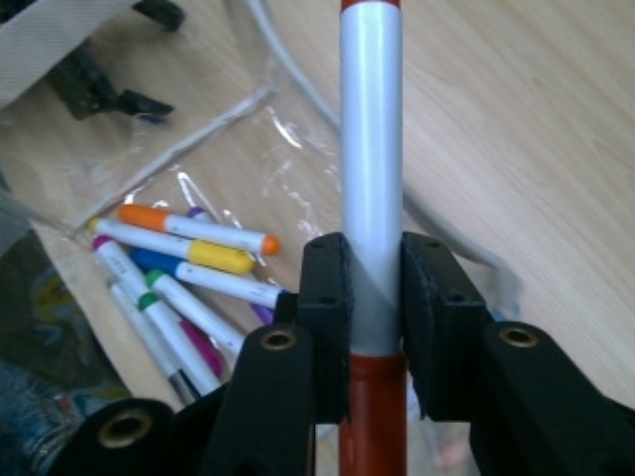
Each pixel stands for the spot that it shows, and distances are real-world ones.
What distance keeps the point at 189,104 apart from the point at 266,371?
358 millimetres

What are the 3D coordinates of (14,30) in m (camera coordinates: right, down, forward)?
(-0.145, -0.099, 0.211)

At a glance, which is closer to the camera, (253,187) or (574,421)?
(574,421)

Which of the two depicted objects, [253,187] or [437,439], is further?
[253,187]

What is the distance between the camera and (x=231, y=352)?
305 millimetres

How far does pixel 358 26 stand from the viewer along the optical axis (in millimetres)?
93

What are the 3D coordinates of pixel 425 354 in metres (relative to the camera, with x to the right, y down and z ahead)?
(0.020, 0.022, 0.079)

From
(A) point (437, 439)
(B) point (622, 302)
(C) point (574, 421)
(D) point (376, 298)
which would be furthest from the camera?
(B) point (622, 302)

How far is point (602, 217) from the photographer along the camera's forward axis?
0.333 meters

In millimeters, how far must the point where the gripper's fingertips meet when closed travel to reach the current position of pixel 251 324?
228

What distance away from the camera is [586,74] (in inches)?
14.48

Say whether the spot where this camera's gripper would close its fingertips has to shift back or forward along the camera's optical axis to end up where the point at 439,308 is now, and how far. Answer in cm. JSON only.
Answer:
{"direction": "back", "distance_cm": 3.7}

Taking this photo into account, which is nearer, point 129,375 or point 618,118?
point 129,375

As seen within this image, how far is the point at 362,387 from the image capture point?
9.6 cm

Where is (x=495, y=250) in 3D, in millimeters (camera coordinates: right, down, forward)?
(139, 10, 331)

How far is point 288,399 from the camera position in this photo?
5.8 centimetres

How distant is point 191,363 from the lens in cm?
29.8

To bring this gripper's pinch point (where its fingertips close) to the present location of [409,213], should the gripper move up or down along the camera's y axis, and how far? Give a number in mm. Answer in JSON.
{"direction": "up", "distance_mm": 26}

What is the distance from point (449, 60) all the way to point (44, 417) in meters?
0.444

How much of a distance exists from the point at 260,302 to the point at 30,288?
236 mm

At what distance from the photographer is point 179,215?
1.147 ft

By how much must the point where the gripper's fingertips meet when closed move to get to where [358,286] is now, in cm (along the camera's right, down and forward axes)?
(-0.4, 0.5, -1.2)

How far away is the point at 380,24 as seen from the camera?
0.092 metres

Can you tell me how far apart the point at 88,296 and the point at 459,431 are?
0.944 ft

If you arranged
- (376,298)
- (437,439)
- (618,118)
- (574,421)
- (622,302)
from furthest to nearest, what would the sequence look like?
1. (618,118)
2. (622,302)
3. (437,439)
4. (376,298)
5. (574,421)

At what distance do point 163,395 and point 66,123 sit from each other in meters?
0.245

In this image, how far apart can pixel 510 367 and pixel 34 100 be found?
17.62 inches
